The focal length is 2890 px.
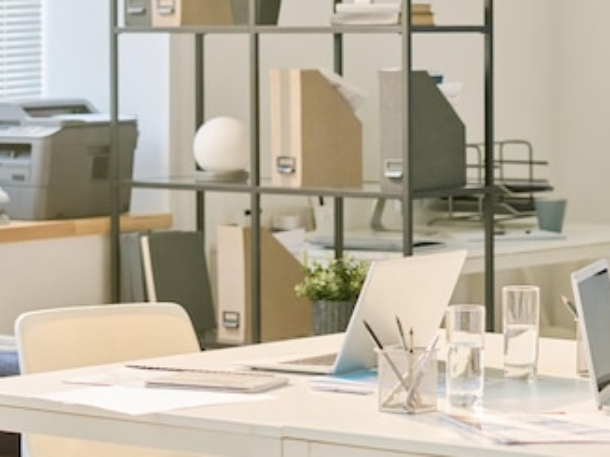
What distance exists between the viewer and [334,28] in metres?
7.93

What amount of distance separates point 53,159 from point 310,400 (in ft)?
12.0

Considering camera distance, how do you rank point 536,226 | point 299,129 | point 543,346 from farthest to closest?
point 536,226, point 299,129, point 543,346

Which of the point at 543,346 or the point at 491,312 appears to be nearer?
the point at 543,346

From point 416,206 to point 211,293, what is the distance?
1385mm

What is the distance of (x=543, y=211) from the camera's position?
9.32 metres

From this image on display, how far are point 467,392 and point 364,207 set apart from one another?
196 inches

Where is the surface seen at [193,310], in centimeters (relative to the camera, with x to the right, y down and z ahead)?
(-34, 25, 871)

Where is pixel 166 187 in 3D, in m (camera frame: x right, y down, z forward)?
(-0.40, -0.12, 8.46)

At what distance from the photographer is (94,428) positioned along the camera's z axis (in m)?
4.85

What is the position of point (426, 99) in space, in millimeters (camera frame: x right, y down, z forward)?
(329, -349, 7834)

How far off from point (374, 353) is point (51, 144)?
3.29 meters

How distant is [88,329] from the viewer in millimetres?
5994

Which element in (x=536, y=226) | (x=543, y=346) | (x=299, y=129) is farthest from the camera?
(x=536, y=226)

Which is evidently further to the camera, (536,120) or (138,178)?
(536,120)

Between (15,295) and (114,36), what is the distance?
2.89ft

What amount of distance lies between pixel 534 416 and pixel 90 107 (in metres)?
4.53

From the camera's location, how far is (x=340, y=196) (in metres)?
8.02

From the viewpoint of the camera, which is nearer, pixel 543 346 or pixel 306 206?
pixel 543 346

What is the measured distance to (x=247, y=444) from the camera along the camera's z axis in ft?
15.0

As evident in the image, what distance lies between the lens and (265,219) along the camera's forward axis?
9294 mm

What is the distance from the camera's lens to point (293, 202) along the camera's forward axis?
9450mm

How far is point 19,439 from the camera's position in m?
6.66
